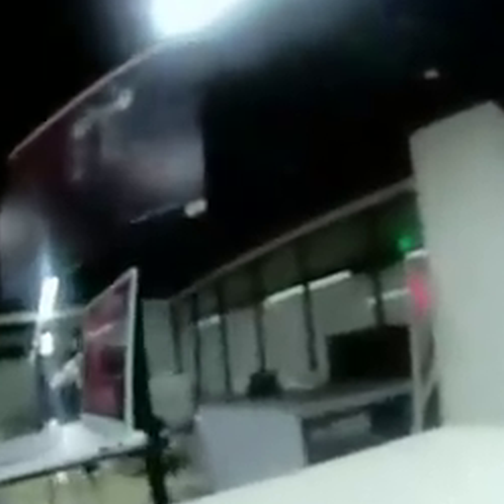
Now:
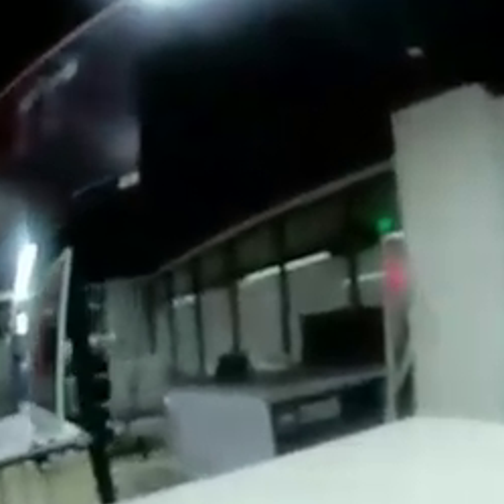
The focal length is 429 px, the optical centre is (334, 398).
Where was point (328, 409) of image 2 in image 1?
[358, 425]
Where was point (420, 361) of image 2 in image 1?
[445, 376]
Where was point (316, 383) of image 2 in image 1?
[345, 399]
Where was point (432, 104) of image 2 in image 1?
[448, 123]
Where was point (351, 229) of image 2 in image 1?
[373, 249]
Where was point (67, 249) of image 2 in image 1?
[132, 269]
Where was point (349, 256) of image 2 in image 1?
[372, 274]
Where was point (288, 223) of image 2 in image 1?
[311, 244]
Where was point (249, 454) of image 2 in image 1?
[282, 466]
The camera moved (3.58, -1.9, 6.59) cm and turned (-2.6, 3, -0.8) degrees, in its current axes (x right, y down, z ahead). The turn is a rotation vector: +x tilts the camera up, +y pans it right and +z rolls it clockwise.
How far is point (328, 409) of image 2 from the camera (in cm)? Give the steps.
Same point in image 1: (358, 425)
Lens distortion: small
Corrected for the turn = (358, 425) rotated by (2.6, -3, 0.8) degrees = (335, 406)
Parallax in x = 335 - 328 = 7 px, too small to triangulate
Depth by eye: about 242.9 cm
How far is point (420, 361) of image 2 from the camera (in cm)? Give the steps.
Same point in image 1: (445, 376)
Lens distortion: small
Corrected for the turn = (445, 376) rotated by (2.6, -3, 0.8) degrees = (422, 358)
Parallax in y = 358 - 361 = -3 px, too small to triangulate
Depth by eye: about 274.1 cm
